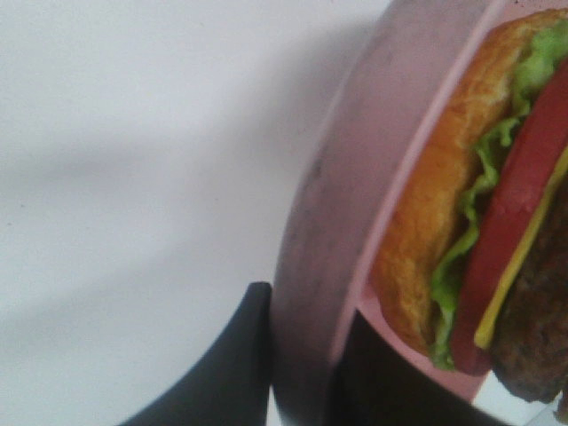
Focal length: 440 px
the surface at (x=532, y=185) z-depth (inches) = 4
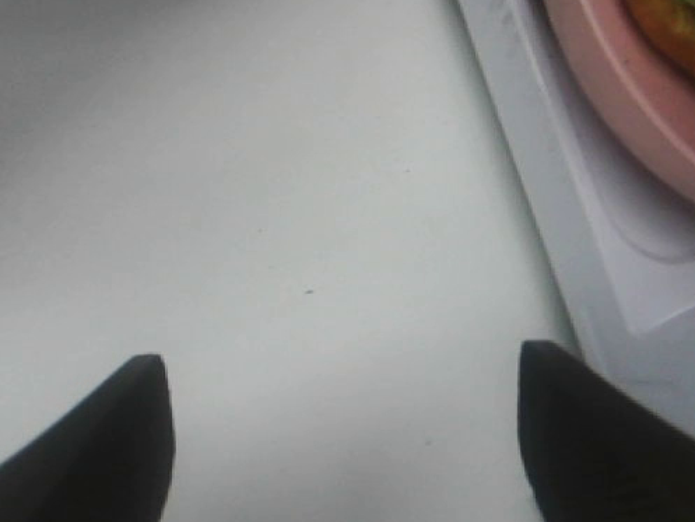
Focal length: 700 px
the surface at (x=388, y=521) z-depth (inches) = 10
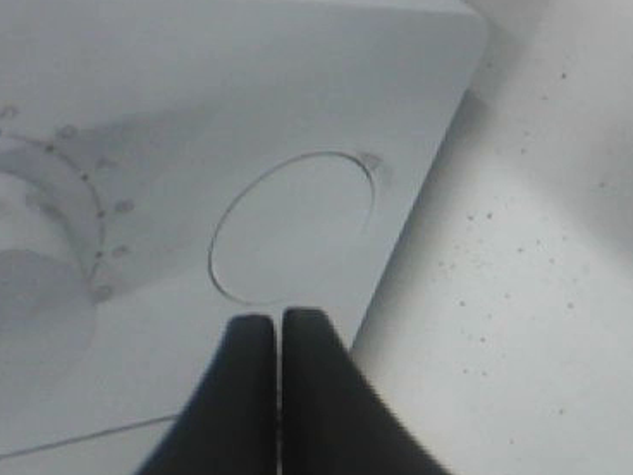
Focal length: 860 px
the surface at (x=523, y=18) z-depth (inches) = 7
